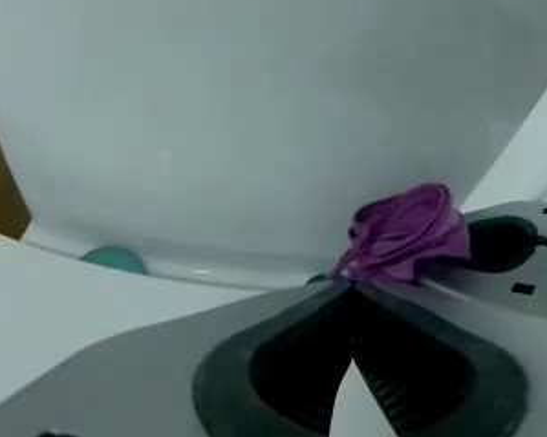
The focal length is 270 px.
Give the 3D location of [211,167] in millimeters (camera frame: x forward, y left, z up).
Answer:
(157, 35, 28)

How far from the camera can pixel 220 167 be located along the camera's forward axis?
157 millimetres

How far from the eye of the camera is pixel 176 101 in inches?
4.97

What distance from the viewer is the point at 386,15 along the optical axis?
0.277 feet

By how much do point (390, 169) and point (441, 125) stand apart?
4.1cm

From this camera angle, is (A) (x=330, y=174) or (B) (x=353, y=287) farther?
(A) (x=330, y=174)

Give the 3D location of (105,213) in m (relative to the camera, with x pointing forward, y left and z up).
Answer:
(0.195, 0.119, -0.001)

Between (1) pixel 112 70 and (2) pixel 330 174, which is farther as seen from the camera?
(2) pixel 330 174

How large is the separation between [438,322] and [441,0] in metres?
0.121

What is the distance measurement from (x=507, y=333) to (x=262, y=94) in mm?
128

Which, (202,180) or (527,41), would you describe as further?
(202,180)

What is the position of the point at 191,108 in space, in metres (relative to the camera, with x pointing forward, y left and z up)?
(0.129, 0.042, 0.051)

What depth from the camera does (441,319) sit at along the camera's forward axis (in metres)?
0.071

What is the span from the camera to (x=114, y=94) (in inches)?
4.89

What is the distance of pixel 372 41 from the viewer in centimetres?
9.5

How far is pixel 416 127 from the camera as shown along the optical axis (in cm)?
13.0

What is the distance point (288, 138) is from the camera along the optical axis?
0.140 meters

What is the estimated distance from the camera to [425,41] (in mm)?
91

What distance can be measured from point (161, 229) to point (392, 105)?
17.4cm

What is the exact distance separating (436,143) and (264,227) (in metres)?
0.127

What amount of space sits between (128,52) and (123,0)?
23 millimetres
